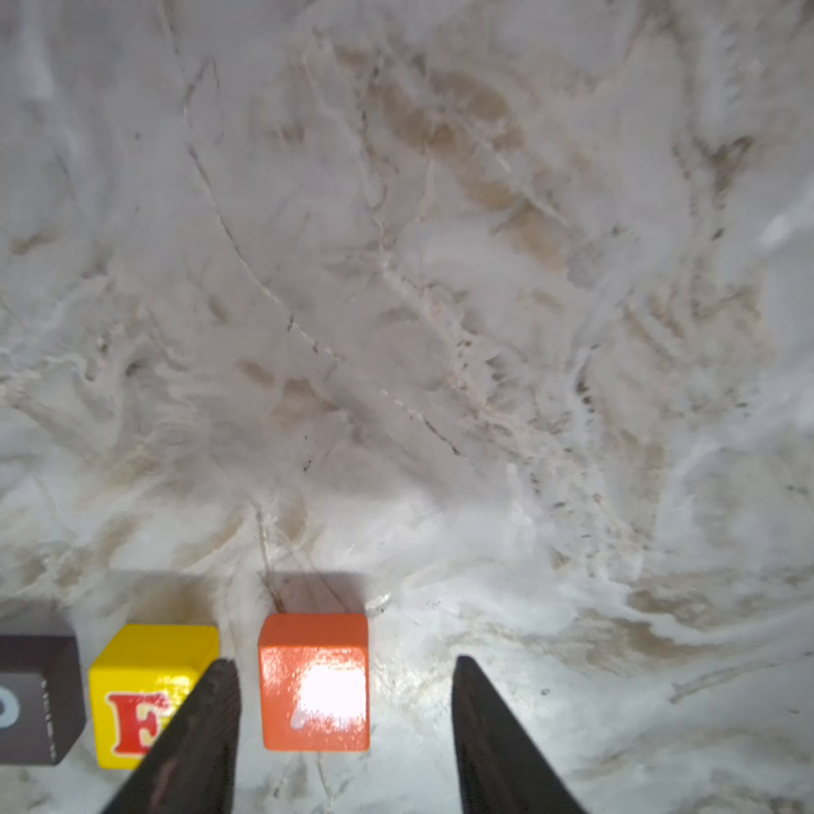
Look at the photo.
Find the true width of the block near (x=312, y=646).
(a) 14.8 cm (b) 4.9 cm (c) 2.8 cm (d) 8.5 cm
c
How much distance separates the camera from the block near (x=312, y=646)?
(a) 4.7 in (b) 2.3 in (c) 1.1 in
a
